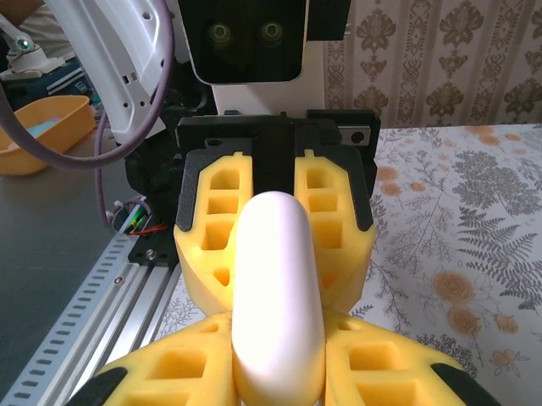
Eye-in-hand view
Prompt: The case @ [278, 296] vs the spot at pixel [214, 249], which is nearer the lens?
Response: The case @ [278, 296] is in front.

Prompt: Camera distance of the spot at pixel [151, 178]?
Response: Its depth is about 417 mm.

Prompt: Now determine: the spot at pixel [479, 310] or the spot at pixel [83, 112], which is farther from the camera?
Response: The spot at pixel [83, 112] is farther.

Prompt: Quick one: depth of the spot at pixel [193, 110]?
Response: Estimated at 254 mm.

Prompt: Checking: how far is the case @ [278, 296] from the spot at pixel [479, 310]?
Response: About 349 mm.

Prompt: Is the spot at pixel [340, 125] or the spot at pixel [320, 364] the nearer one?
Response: The spot at pixel [320, 364].

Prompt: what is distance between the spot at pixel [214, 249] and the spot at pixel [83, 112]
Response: That's roughly 766 mm.

